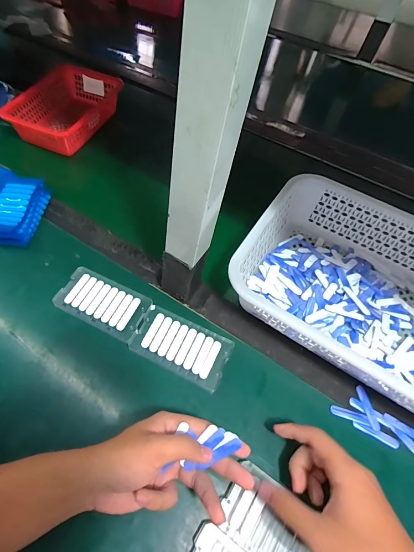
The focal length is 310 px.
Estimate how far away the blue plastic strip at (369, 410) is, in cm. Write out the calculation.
Edge pixels: (357, 386), (379, 430)
True span ≈ 6.1 cm
Span in the image = √((379 - 357)² + (430 - 386)²) = 49 px
Depth = focal length · true span / span in the image = 310 · 6.1 / 49 = 38.6 cm
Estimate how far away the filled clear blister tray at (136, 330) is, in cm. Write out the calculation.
Edge pixels: (66, 284), (223, 368)
True span ≈ 23.9 cm
Span in the image = √((223 - 66)² + (368 - 284)²) = 178 px
Depth = focal length · true span / span in the image = 310 · 23.9 / 178 = 41.6 cm
